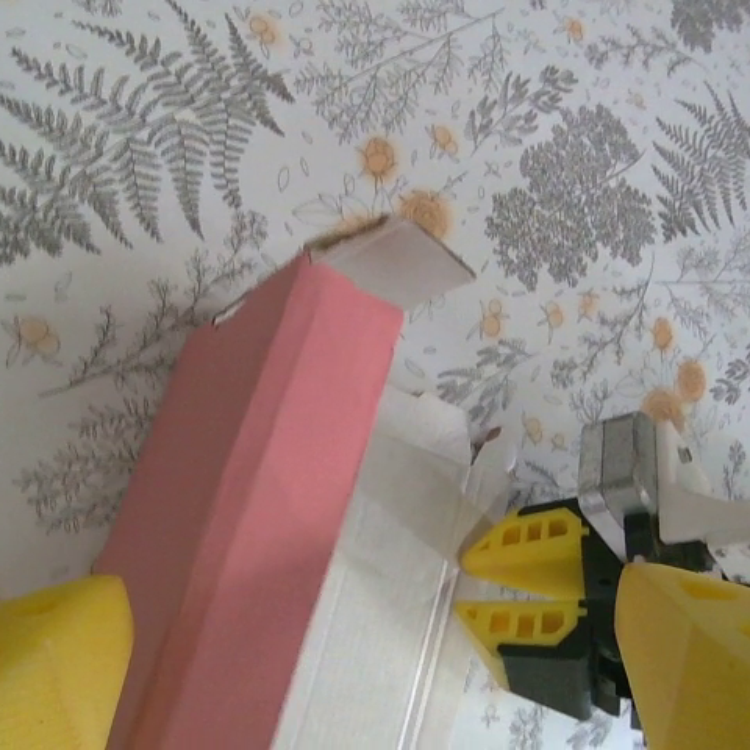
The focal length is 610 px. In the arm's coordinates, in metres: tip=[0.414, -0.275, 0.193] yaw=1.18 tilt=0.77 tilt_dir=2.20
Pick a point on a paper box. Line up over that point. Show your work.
Paper box: at (225, 530)
Going straight down, the gripper lands at: (290, 571)
Error right in the image ≈ -0.014 m
Error up in the image ≈ 0.008 m
Image right, in the arm's axes = (cos(yaw), sin(yaw)) = (cos(1.18), sin(1.18)) = (0.381, 0.925)
Image up, in the arm's axes = (-sin(yaw), cos(yaw)) = (-0.925, 0.381)
Move = error right × image right + error up × image up = -0.014 × (0.381, 0.925) + 0.008 × (-0.925, 0.381) = (-0.013, -0.010) m
New position = tip + move = (0.414, -0.275) + (-0.013, -0.010) = (0.401, -0.285) m
Length of the move = √((-0.013)² + (-0.010)²) = 0.016 m
Lined up before the move (within 0.02 m)? 0.016 < 0.02, so yes
